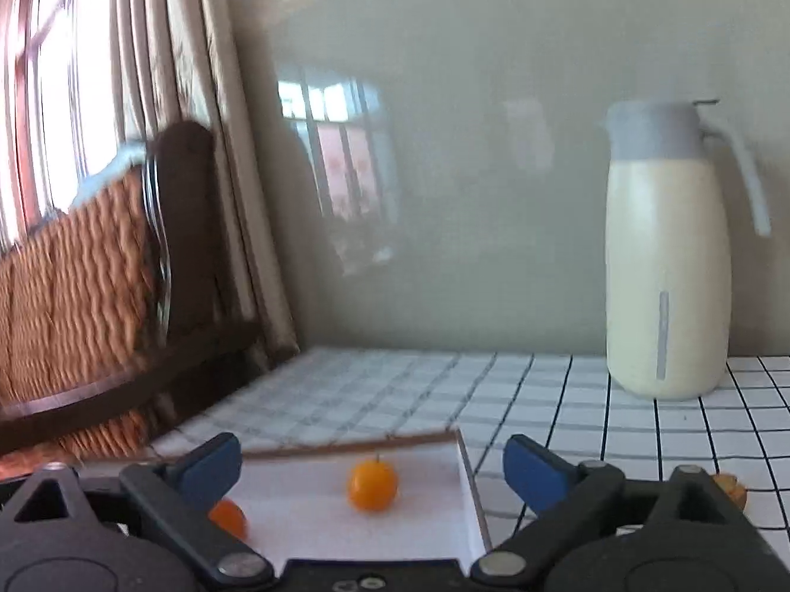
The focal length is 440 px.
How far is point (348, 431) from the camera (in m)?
0.414
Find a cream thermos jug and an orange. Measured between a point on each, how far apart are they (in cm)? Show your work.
Cream thermos jug: pixel (665, 225), depth ≈ 30.4 cm
Orange: pixel (372, 486), depth ≈ 27.7 cm
Gap across the image ≈ 31.0 cm
Depth gap = 30.4 - 27.7 = 2.7 cm
Straight-line distance = sqrt(gap across the image^2 + depth gap^2) = sqrt(31.0^2 + 2.7^2) = 31.1 cm
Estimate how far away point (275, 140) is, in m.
0.634
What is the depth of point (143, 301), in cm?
58.1
